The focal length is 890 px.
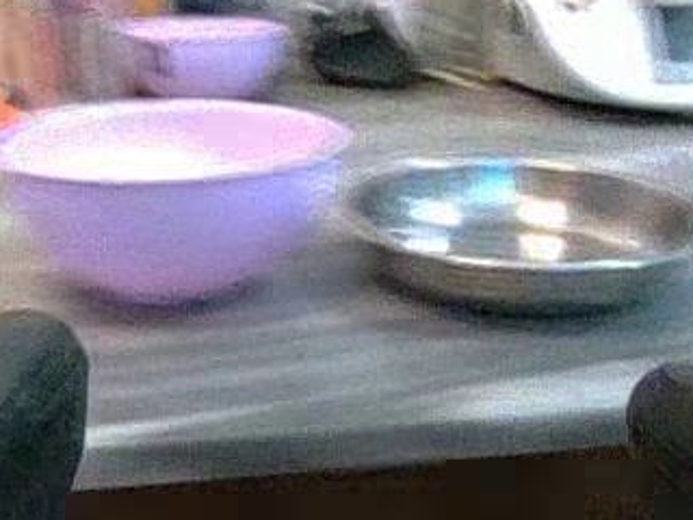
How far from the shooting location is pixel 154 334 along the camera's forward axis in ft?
1.093

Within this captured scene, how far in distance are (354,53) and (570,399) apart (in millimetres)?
588

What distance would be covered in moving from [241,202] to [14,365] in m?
0.239

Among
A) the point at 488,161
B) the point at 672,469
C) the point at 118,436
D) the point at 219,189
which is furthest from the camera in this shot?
the point at 488,161

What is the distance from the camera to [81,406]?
0.327ft

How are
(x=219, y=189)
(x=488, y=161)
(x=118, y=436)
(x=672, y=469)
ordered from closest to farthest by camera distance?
(x=672, y=469) < (x=118, y=436) < (x=219, y=189) < (x=488, y=161)

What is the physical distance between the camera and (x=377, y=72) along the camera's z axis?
0.820m

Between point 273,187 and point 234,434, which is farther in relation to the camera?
point 273,187

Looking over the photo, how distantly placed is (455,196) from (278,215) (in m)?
0.126

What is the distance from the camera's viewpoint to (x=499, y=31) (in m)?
0.808

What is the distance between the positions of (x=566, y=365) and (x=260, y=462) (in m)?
0.116

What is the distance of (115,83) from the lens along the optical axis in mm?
570

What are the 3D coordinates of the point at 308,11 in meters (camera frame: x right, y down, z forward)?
(-0.037, -0.238, 0.864)

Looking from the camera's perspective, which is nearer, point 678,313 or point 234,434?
point 234,434

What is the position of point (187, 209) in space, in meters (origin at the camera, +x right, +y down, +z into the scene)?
(-0.057, -0.018, 0.314)

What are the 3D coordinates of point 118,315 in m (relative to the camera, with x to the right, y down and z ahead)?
(-0.091, 0.022, 0.349)

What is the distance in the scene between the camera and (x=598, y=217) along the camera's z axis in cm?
42.4

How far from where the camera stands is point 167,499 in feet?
0.916

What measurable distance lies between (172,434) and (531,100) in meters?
0.584

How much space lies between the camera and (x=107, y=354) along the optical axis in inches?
12.50

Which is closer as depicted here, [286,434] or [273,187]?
[286,434]

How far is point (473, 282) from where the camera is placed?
340 millimetres

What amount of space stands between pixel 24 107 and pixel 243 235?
298 mm
